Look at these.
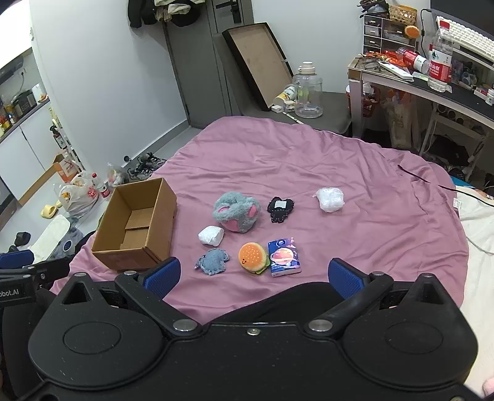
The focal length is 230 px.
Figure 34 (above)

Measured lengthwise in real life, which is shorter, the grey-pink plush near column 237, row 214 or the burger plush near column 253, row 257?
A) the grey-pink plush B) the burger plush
B) the burger plush
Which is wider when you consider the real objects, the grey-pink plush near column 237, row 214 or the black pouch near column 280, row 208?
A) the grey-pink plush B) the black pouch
A) the grey-pink plush
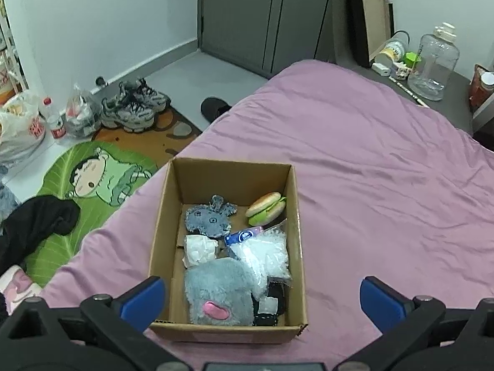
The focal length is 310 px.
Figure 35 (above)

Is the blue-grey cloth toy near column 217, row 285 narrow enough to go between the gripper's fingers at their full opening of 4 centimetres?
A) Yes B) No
B) No
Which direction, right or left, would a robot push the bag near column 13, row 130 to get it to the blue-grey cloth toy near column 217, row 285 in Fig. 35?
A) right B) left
A) right
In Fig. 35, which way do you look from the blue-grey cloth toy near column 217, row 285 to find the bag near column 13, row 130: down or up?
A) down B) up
B) up
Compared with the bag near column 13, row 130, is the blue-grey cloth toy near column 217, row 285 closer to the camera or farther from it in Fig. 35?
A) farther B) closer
B) closer
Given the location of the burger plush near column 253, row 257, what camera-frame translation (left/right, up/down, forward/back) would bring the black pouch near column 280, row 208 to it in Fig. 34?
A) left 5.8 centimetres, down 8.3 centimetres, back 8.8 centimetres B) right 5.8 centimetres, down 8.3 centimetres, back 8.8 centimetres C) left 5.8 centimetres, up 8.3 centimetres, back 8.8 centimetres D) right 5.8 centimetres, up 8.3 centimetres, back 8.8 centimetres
A) left 5.8 centimetres, down 8.3 centimetres, back 8.8 centimetres
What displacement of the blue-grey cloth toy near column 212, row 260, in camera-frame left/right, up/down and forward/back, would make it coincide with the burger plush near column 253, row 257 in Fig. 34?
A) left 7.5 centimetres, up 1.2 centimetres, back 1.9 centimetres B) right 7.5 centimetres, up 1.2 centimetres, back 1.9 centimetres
B) right 7.5 centimetres, up 1.2 centimetres, back 1.9 centimetres
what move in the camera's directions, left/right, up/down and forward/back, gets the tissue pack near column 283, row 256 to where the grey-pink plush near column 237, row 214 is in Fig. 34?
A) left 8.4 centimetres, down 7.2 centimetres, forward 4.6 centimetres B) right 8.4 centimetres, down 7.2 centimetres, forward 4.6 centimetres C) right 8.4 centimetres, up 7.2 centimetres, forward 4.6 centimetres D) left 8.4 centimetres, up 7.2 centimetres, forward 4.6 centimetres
D) left 8.4 centimetres, up 7.2 centimetres, forward 4.6 centimetres
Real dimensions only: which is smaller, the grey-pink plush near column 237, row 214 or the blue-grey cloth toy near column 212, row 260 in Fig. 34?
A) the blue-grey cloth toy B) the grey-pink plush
A) the blue-grey cloth toy
